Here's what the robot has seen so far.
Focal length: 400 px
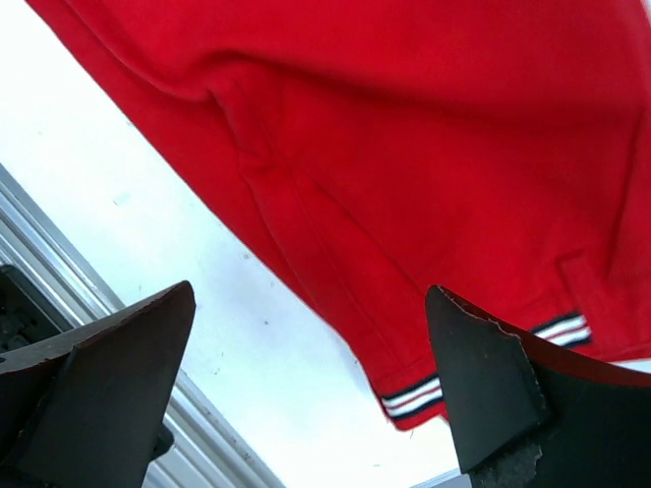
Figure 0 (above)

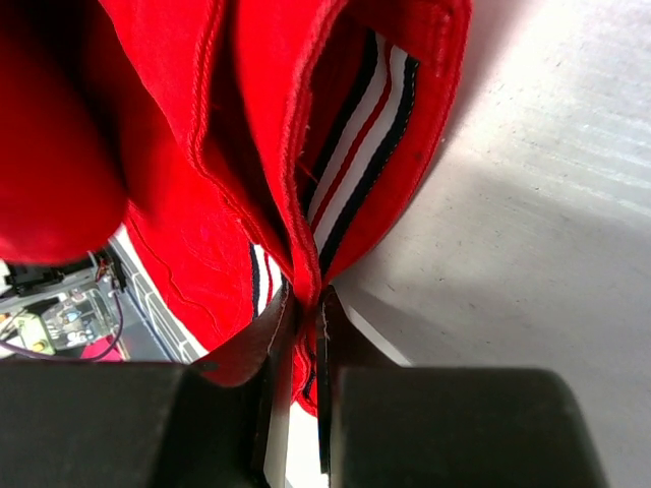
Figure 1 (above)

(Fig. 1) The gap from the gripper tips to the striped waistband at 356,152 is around 2.4 inches.
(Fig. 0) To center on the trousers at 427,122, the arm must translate right.
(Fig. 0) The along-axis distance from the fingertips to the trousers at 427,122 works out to 4.3 inches.
